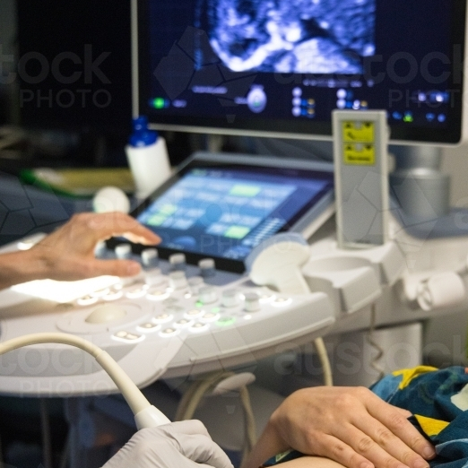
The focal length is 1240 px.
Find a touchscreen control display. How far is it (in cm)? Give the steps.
Pixel: (230, 208)
Edges: (139, 221), (331, 188)
Size in pixels = sqrt((331 - 139)^2 + (221 - 188)^2) = 195 px
Physical size ≈ 27.3 cm
Distance from the camera = focal length * physical size / size in pixels = 1240 * 27.3 / 195 = 173.6 cm
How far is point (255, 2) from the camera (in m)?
1.77
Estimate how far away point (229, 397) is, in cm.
143.7
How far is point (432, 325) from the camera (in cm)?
175.0
